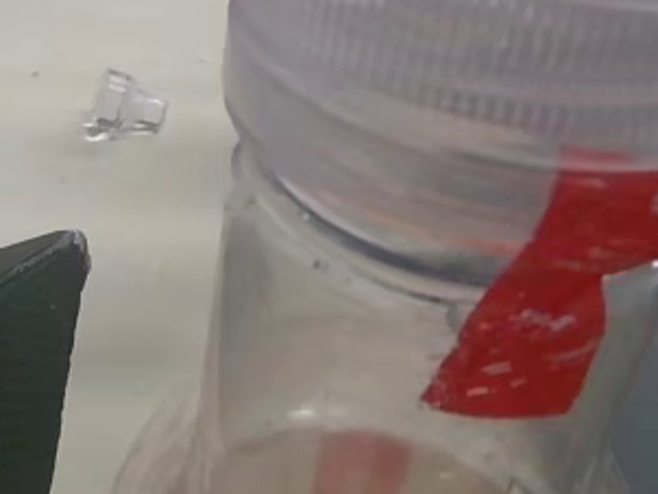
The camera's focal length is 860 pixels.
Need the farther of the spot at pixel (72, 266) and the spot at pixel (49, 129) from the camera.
the spot at pixel (49, 129)

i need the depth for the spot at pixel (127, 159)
approx. 37.8 cm

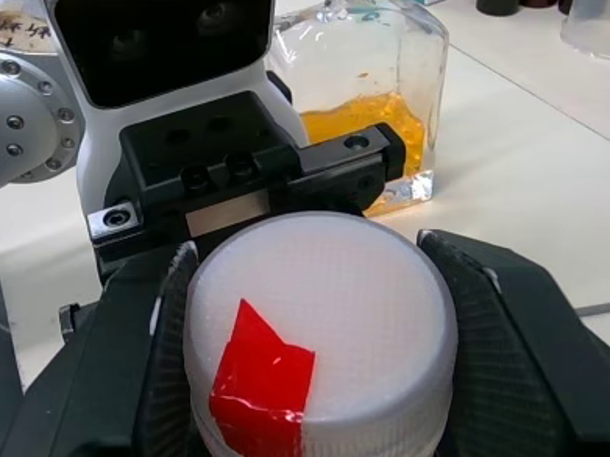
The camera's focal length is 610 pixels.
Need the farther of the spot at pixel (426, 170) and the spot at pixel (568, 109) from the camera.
the spot at pixel (568, 109)

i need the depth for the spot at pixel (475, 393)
approx. 7.8 cm

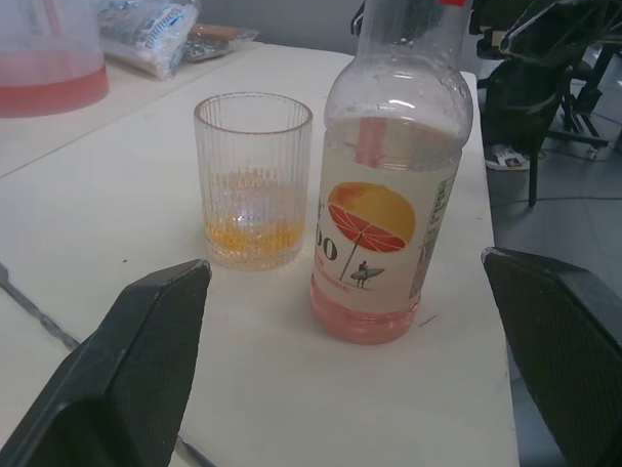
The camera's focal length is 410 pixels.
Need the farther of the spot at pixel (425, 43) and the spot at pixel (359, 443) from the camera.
the spot at pixel (359, 443)

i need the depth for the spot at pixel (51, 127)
approx. 41.7 cm

